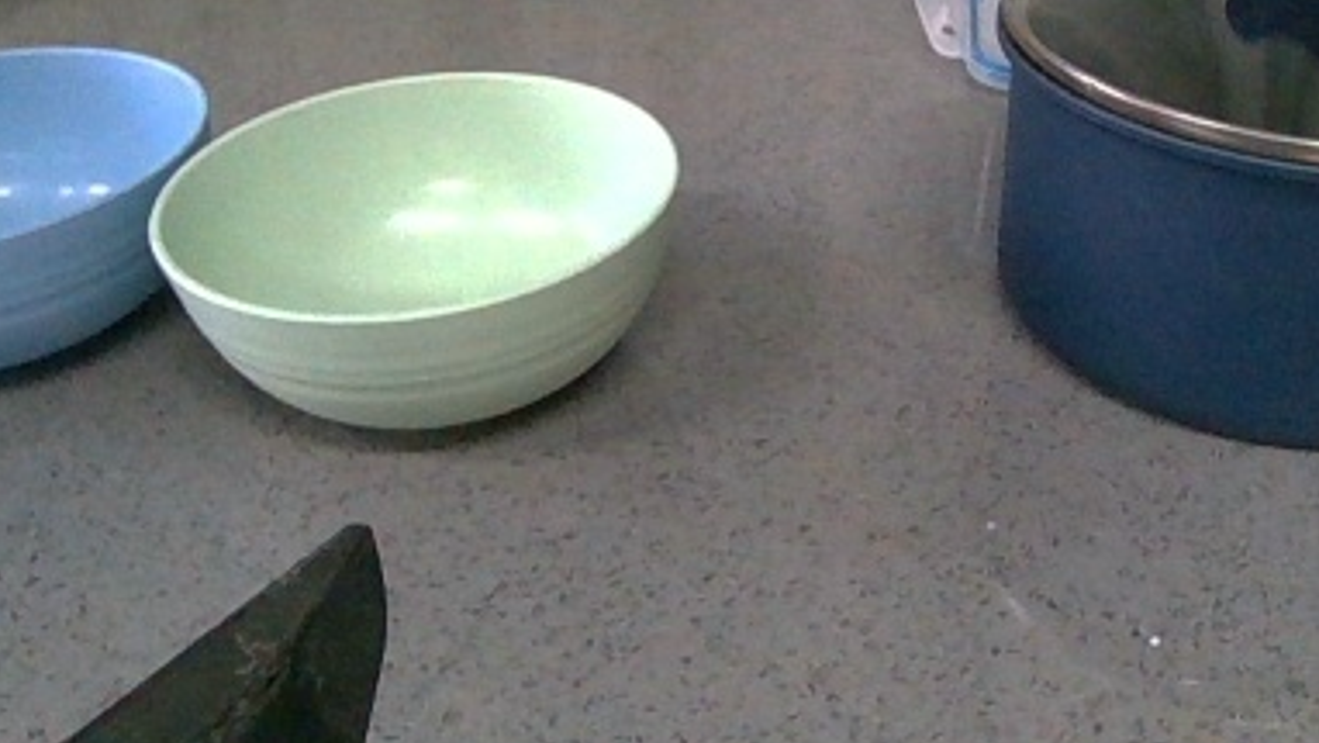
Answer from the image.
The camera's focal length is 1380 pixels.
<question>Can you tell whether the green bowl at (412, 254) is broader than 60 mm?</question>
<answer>Yes.</answer>
